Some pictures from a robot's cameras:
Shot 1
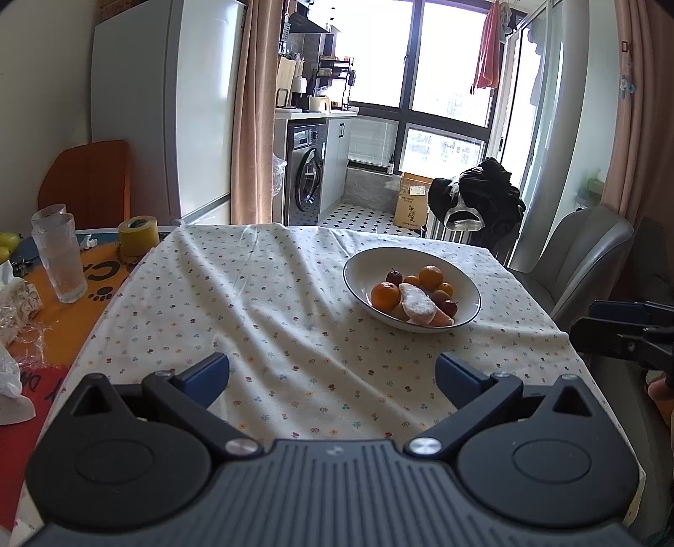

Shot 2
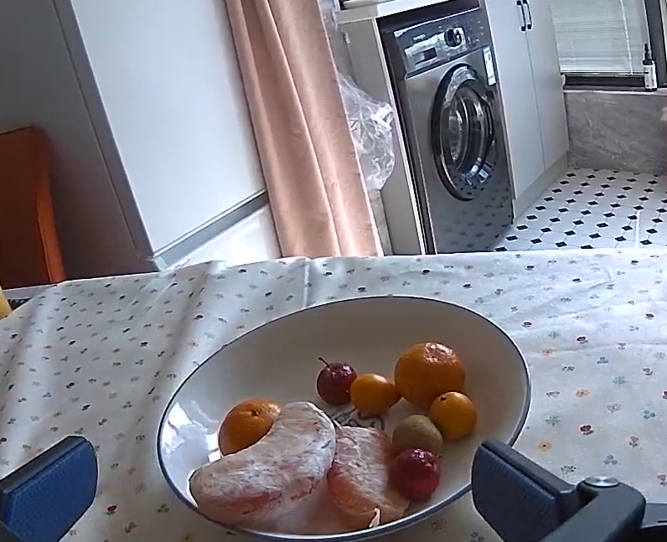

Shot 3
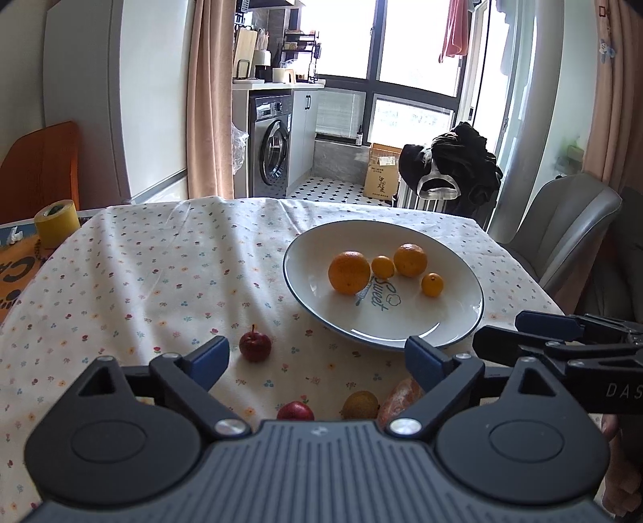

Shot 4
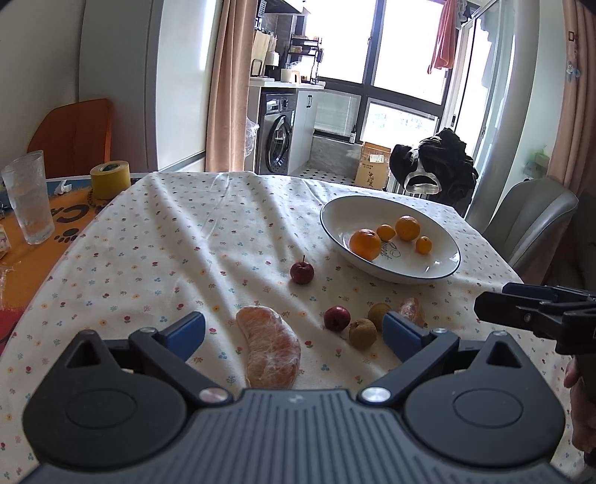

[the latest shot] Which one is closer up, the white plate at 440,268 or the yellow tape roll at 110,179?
white plate
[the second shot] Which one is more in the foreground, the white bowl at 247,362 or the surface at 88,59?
white bowl at 247,362
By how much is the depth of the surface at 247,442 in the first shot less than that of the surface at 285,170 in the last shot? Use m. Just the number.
2.18
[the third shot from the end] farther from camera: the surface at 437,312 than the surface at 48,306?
no
